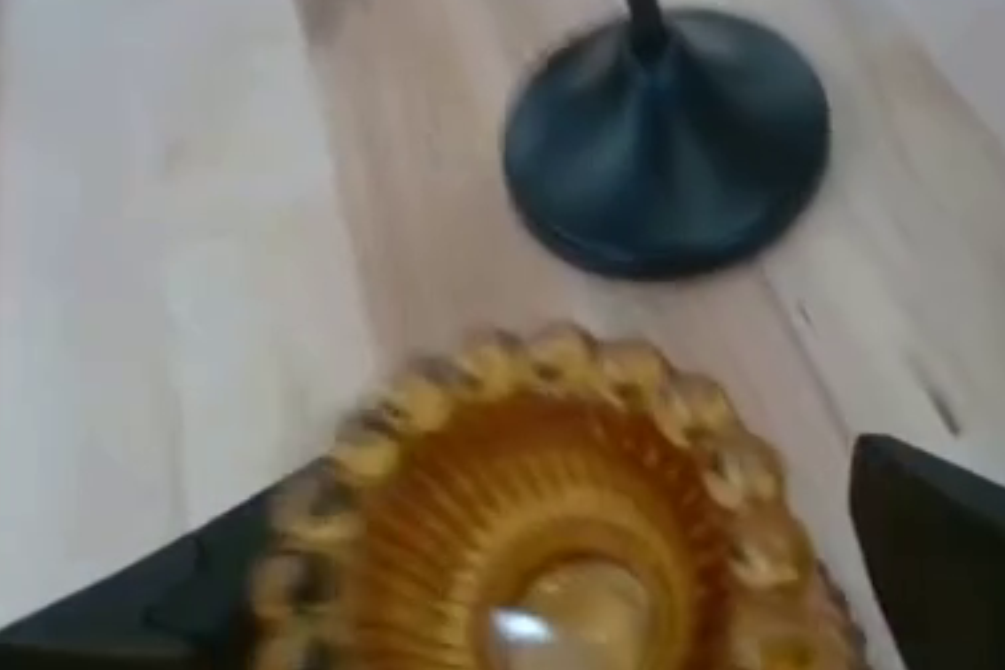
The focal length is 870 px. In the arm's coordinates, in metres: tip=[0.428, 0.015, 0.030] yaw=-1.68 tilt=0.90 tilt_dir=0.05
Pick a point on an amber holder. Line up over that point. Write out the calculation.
Amber holder: at (551, 482)
Going straight down, the gripper lands at: (664, 554)
Gap right in the picture ≈ -0.006 m
Gap up in the picture ≈ -0.011 m (measured parallel to the ground, though from here the point appears above the landing spot)
Picture right, in the arm's axes = (cos(yaw), sin(yaw)) = (cos(-1.68), sin(-1.68)) = (-0.109, -0.994)
Picture up, in the arm's axes = (-sin(yaw), cos(yaw)) = (0.994, -0.109)
Move = gap right × picture right + gap up × picture up = -0.006 × (-0.109, -0.994) + (-0.011) × (0.994, -0.109) = (-0.010, 0.007) m
Target = tip + move = (0.428, 0.015) + (-0.010, 0.007) = (0.418, 0.022) m
Distance to move = √((-0.010)² + 0.007²) = 0.012 m
Lined up to begin with (within 0.02 m)? 0.012 < 0.02, so yes
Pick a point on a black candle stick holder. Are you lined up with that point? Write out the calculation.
Black candle stick holder: at (668, 126)
Going straight down, the gripper lands at: (664, 554)
Gap right in the picture ≈ 0.007 m
Gap up in the picture ≈ 0.075 m
Picture right, in the arm's axes = (cos(yaw), sin(yaw)) = (cos(-1.68), sin(-1.68)) = (-0.109, -0.994)
Picture up, in the arm's axes = (-sin(yaw), cos(yaw)) = (0.994, -0.109)
Move = gap right × picture right + gap up × picture up = 0.007 × (-0.109, -0.994) + 0.075 × (0.994, -0.109) = (0.074, -0.015) m
Target = tip + move = (0.428, 0.015) + (0.074, -0.015) = (0.502, 0.000) m
Distance to move = √(0.074² + (-0.015)²) = 0.076 m
Lined up (within 0.02 m)? 0.076 ≥ 0.02, so no
